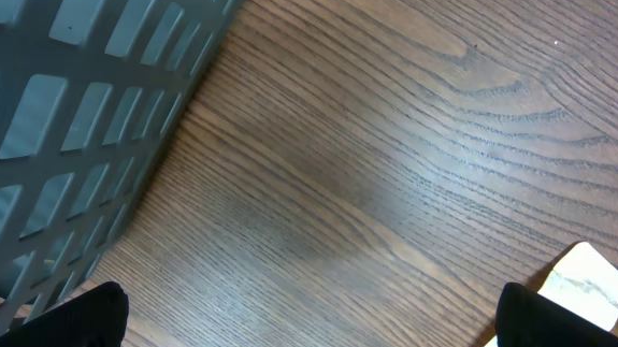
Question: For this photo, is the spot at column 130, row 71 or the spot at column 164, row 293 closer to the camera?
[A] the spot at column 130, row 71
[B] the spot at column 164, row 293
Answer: A

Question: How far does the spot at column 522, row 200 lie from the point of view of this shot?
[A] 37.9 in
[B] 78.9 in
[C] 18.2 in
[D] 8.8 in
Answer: D

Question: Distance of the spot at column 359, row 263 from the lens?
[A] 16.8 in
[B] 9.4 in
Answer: B

